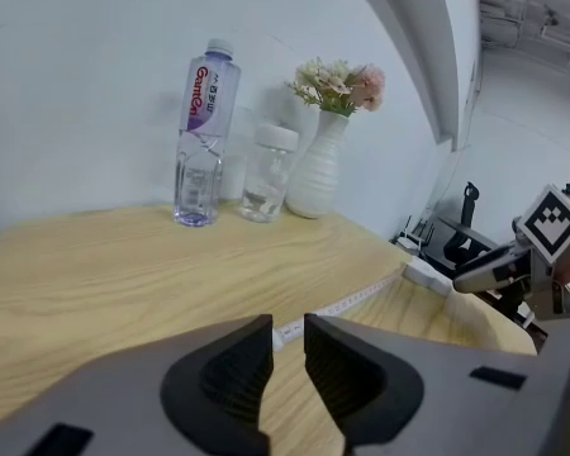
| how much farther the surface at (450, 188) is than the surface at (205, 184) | 65.5 in |
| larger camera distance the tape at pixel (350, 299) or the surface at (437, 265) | the surface at (437, 265) |
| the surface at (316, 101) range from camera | 11.5 in |
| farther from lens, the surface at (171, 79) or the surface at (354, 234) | the surface at (354, 234) |
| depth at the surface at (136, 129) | 8.0 in |
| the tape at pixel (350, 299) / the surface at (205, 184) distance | 8.7 in |
